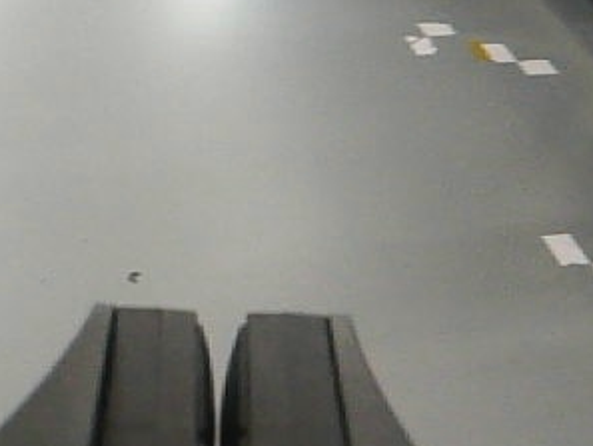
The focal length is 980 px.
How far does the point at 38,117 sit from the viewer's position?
5.617 ft

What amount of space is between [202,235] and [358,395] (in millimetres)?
1440

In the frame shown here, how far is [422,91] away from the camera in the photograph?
1.93 m

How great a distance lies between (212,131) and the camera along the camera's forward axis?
5.769ft

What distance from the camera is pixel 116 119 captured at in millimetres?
1744

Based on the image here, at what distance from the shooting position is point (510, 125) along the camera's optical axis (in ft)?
6.09

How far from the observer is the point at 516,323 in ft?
4.79

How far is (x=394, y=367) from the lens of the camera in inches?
54.00

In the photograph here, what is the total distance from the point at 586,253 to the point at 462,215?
193 mm

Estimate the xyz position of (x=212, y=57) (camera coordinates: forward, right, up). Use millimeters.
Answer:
(1952, -167, 332)

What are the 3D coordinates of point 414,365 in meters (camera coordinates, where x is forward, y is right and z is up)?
(1.383, 0.158, -0.192)

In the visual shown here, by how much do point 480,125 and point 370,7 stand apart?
470 mm

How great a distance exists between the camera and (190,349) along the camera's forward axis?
114 millimetres

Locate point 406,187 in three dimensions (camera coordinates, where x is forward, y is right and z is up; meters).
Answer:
(1.692, 0.184, 0.062)

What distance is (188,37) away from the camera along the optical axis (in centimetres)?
198.9

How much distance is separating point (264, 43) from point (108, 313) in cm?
193.3

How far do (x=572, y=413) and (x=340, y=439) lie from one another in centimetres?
131.2

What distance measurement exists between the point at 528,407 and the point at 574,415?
0.187ft

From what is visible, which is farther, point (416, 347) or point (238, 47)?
point (238, 47)

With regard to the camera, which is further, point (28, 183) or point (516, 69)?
point (516, 69)
